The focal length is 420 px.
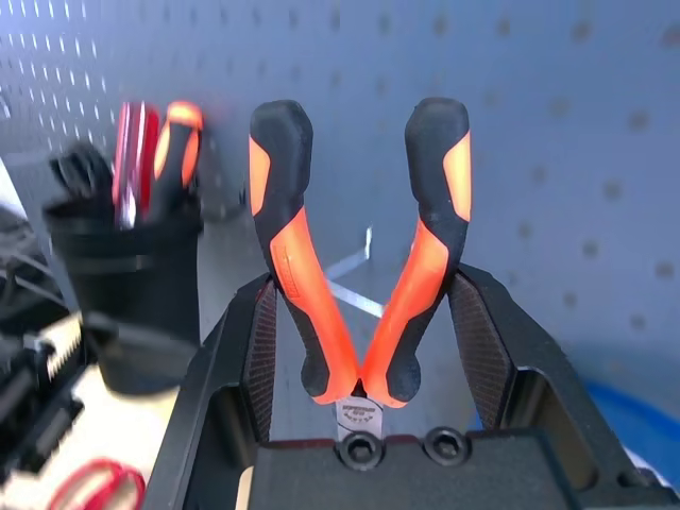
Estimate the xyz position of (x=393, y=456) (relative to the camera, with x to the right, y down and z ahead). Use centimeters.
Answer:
(0.9, 3.2, 6.7)

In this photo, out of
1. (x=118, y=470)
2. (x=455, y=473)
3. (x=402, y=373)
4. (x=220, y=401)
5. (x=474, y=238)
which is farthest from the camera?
(x=118, y=470)

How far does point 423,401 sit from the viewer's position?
0.963 feet

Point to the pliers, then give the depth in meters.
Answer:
[415,270], 0.126 meters

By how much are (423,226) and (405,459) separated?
7.1 centimetres

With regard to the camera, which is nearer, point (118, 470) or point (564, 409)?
point (564, 409)

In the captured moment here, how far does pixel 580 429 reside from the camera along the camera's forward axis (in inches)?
2.98

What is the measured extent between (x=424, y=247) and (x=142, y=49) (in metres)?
0.271

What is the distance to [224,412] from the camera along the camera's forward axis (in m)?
0.091

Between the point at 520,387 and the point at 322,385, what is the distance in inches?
2.60

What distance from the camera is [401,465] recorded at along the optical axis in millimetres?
66

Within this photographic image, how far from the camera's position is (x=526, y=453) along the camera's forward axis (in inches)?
2.64

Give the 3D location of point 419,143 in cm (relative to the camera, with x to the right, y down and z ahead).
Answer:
(2.2, -2.9, 11.1)

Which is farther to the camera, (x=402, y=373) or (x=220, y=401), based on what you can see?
(x=402, y=373)

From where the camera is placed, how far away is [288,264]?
0.123m

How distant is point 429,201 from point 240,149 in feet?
0.636

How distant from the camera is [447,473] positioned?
0.065 metres

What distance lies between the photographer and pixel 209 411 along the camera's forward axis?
3.37 inches
